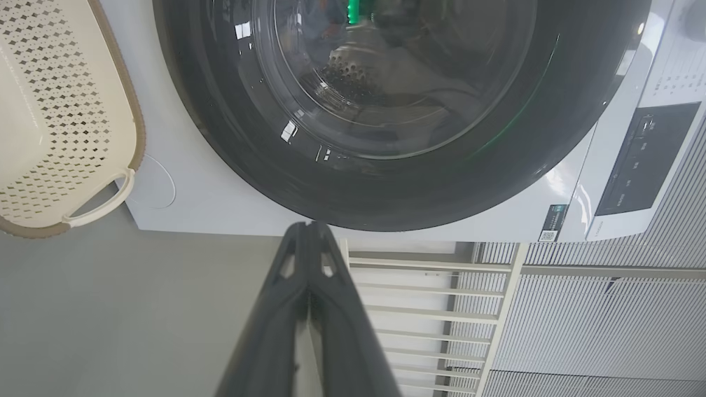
Prompt: Could you check which is nearer to the camera, the spot at (443, 31) or the spot at (469, 288)?
[A] the spot at (443, 31)
[B] the spot at (469, 288)
Response: A

Prompt: Along the viewing direction, how far away is the spot at (475, 65)?
[A] 37 centimetres
[B] 25 centimetres
Response: A

Prompt: At what distance from the camera does the spot at (475, 372) appear?
[A] 126 centimetres
[B] 287 centimetres
[C] 190 centimetres
[D] 83 centimetres
Response: C

Prompt: How much distance separates the camera from the spot at (65, 316)?
[A] 75 centimetres
[B] 26 centimetres
[C] 44 centimetres
Response: C

Prompt: Between the spot at (65, 316) and the spot at (475, 372), what's the distance?
[A] 120 centimetres
[B] 310 centimetres
[C] 193 centimetres
Response: C

Prompt: Calculate the distance from the spot at (443, 31) to the spot at (469, 288).
[A] 35 centimetres
[B] 70 centimetres
[C] 17 centimetres
[D] 141 centimetres
Response: D

Prompt: distance from camera to the spot at (356, 197)?
[A] 43 centimetres
[B] 30 centimetres
[C] 63 centimetres
Response: A

